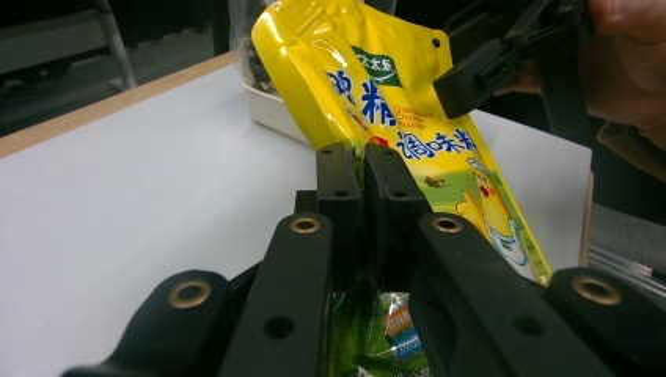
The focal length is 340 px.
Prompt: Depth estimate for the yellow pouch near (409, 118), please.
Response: 16.8 cm

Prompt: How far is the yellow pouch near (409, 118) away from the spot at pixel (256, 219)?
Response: 18.2 cm

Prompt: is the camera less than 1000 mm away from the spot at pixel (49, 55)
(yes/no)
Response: No

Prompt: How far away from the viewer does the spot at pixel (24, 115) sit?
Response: 150.0 cm

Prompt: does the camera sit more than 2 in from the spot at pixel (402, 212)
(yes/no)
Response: Yes

